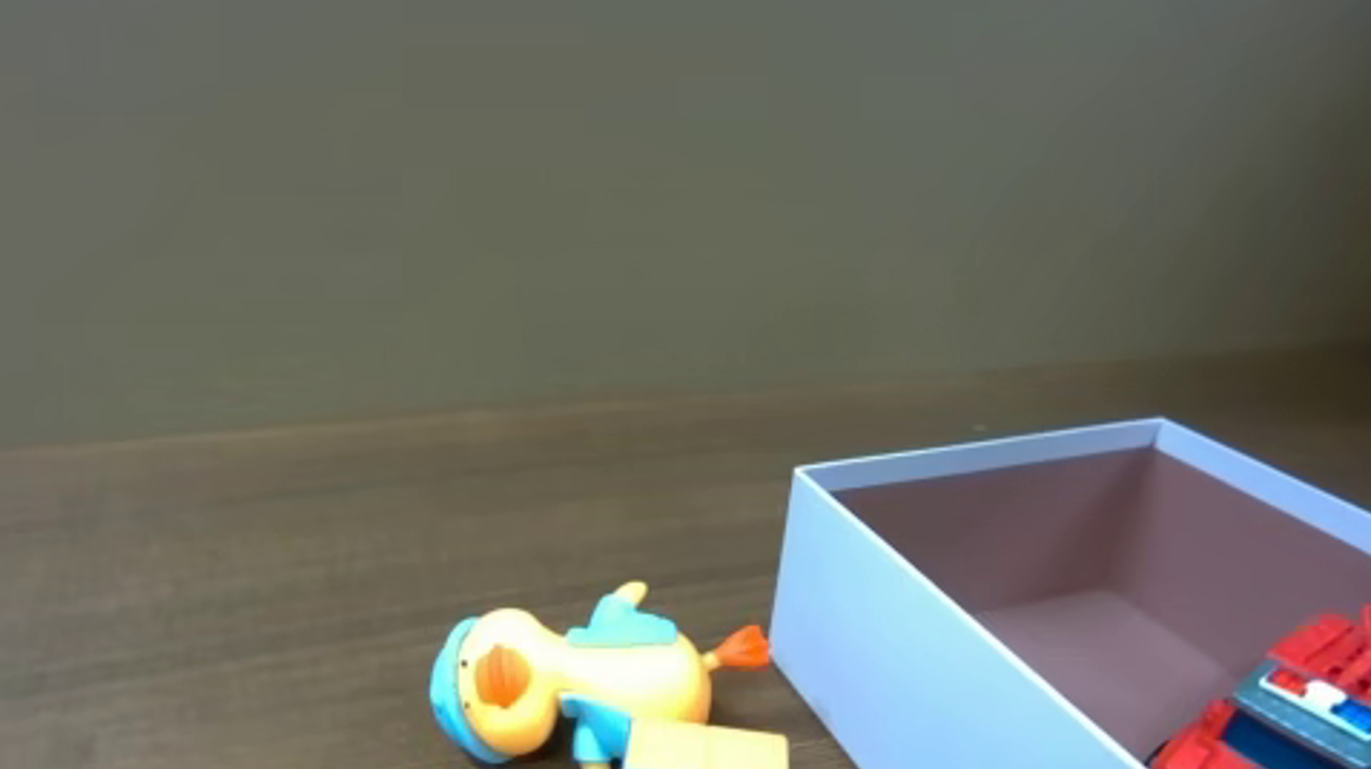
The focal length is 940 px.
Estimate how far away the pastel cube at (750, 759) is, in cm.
28.4
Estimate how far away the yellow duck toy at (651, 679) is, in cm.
34.4
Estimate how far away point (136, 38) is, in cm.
48.6
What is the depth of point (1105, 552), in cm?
44.2
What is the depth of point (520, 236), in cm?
58.9
